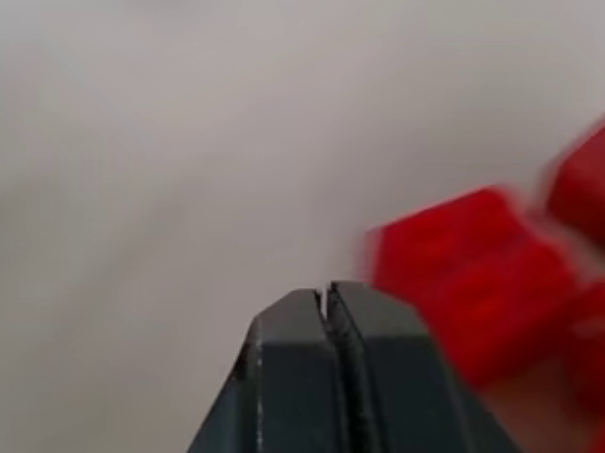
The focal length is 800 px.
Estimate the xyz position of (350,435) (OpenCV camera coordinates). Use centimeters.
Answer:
(0.4, 1.7, 6.7)

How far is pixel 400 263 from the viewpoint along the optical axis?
0.159m

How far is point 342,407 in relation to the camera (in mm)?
69

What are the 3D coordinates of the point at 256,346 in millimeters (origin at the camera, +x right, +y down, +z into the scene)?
(-4, 11, 75)

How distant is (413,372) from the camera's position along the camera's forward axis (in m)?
0.071

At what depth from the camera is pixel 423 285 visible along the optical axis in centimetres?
15.6

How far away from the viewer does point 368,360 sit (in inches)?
2.83

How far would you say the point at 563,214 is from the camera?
0.624 feet

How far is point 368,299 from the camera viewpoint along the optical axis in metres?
0.082

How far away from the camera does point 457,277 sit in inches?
6.11

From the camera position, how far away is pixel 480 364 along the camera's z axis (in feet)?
0.486

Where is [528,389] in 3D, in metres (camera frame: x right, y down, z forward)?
(0.047, 0.034, 0.166)
